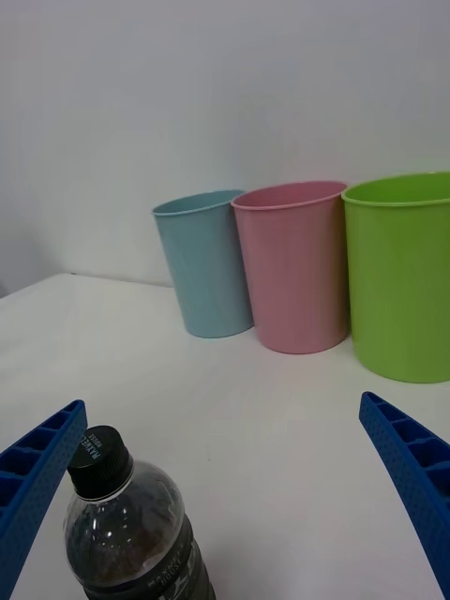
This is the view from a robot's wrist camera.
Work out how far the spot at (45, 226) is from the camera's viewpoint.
1134 mm
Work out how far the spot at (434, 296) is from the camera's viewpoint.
398 mm
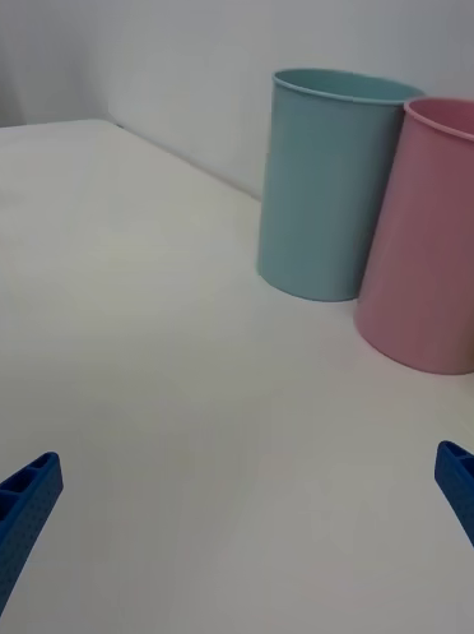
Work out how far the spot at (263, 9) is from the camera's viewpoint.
695 mm
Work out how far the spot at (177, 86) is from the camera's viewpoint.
894 mm
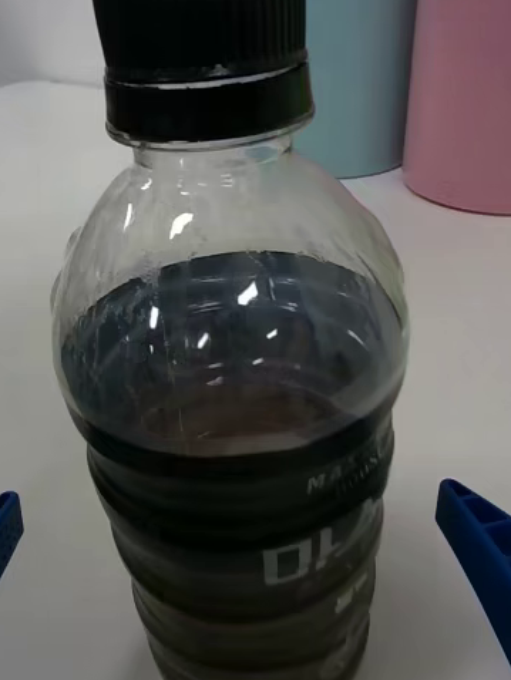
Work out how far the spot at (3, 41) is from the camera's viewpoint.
1035 mm
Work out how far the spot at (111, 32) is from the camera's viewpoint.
75 mm
